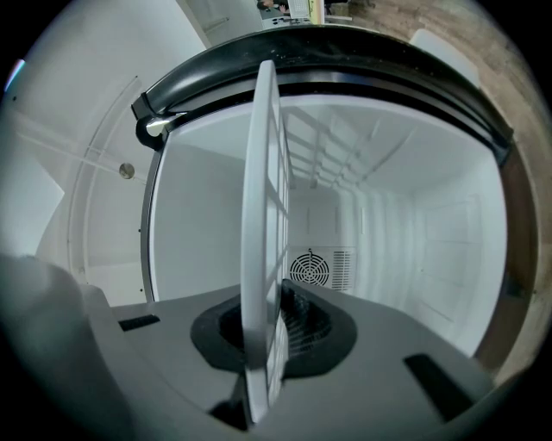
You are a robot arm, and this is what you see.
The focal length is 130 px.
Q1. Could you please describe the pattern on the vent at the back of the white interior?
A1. It has dark concentric rings, with a set of straight slots beside them.

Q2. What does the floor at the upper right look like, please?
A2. It looks like light brown wood flooring with a visible grain.

Q3. Report the depth value at point (226, 100).
A3. 3.3 in

Q4. How far does the shelf at (264, 215) lie from the point of view of this shot?
A4. 2.1 in

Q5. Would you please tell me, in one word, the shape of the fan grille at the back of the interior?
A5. Round

Q6. What distance is point (304, 222) from the camera at?
A6. 10.3 in

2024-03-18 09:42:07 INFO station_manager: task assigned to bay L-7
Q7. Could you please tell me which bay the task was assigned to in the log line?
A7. The task was assigned to bay L-7.

